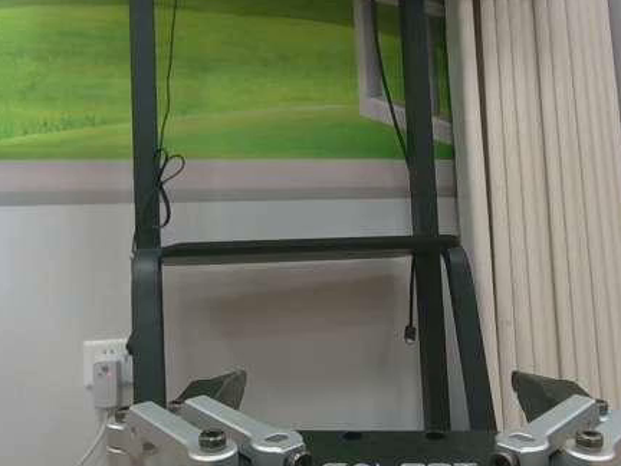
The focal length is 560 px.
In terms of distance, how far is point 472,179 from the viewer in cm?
109.2

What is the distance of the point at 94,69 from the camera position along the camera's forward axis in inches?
43.16

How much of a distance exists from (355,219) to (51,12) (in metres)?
0.697

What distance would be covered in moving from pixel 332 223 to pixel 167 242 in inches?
12.90

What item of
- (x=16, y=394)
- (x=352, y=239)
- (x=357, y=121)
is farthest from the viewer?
(x=357, y=121)

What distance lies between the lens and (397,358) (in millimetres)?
1164

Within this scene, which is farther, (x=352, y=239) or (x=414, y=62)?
(x=414, y=62)

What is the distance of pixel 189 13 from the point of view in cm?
114.0

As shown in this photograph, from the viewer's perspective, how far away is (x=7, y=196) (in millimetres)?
1048

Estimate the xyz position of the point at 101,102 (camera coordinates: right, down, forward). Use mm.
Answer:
(-392, -244, 1094)

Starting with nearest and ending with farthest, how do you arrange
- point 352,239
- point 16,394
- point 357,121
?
point 352,239 < point 16,394 < point 357,121

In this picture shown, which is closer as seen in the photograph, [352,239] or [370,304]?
[352,239]

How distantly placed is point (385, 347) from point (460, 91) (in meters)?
0.549

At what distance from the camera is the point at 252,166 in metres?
1.140

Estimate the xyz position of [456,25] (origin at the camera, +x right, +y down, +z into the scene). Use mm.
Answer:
(299, -425, 1141)

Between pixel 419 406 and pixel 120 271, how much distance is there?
2.168ft

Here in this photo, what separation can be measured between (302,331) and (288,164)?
13.35 inches

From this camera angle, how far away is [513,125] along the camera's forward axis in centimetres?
110.3

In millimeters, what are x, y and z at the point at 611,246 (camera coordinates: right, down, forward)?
(622, 28, 1111)

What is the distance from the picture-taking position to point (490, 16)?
1122 millimetres

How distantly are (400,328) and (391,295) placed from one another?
7.2cm

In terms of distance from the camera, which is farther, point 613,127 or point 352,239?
point 613,127

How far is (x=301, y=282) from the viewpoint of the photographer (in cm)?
113.9
